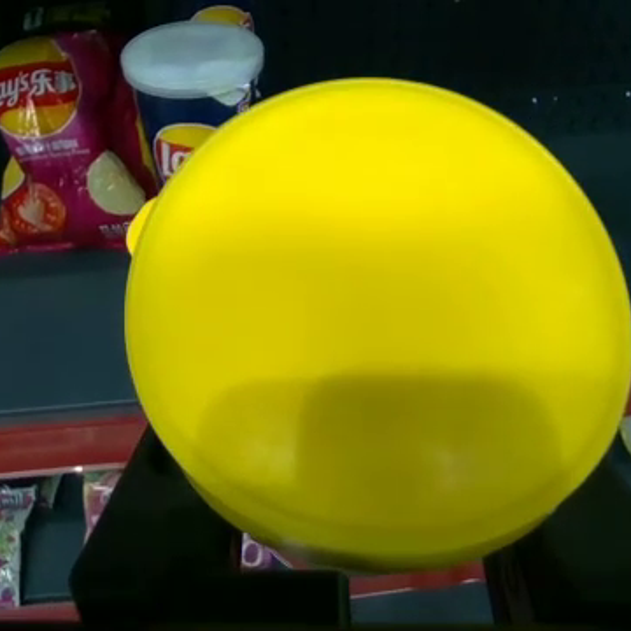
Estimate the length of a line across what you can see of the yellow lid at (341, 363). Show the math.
True span ≈ 6.3 cm
Opposite edges: (207, 499), (551, 154)
Apparent span = √((551 - 207)² + (499 - 154)²) = 487 px
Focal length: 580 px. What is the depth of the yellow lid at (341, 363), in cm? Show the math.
Depth = focal length · true span / apparent span = 580 · 6.3 / 487 = 7.5 cm
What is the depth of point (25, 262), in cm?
49.3
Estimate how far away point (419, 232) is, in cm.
7.2
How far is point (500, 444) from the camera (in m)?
0.065
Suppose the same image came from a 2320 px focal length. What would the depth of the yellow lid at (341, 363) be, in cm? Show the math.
Depth = focal length · true span / apparent span = 2320 · 6.3 / 487 = 30.0 cm
